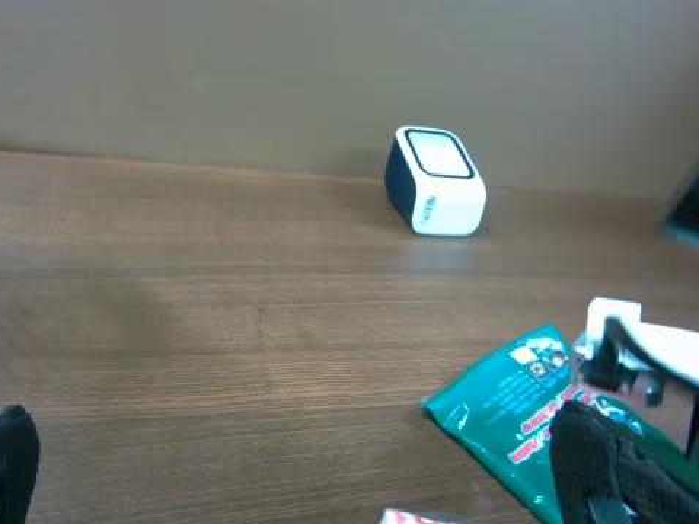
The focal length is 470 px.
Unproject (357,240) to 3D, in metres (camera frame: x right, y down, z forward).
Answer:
(0.007, -0.022, 0.504)

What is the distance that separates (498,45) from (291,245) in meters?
0.380

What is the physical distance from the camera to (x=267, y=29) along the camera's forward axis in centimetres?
52.3

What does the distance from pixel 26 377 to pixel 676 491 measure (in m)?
0.316

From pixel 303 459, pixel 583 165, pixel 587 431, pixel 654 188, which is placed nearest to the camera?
pixel 587 431

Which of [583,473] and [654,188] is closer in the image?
[583,473]

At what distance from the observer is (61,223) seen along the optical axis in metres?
0.411

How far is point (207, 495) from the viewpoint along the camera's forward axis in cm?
23.9

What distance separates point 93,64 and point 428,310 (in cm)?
44.0

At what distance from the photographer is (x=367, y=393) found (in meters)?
0.326

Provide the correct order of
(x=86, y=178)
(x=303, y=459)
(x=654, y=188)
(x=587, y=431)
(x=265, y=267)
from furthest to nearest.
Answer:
(x=654, y=188) → (x=86, y=178) → (x=265, y=267) → (x=303, y=459) → (x=587, y=431)

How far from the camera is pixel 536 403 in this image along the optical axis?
1.097 feet

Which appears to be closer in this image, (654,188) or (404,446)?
(404,446)

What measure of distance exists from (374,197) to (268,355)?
0.325 m

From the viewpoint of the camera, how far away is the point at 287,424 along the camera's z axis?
0.289 metres

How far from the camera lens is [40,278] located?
34.4 centimetres

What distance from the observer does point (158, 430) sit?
0.263 m

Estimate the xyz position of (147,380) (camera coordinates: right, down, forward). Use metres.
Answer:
(-0.129, 0.076, 0.291)

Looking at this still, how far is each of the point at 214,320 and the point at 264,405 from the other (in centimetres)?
8.7

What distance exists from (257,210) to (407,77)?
261 mm

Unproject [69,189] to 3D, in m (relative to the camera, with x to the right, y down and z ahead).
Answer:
(-0.290, -0.075, 0.462)

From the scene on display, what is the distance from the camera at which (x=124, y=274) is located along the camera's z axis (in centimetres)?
37.2
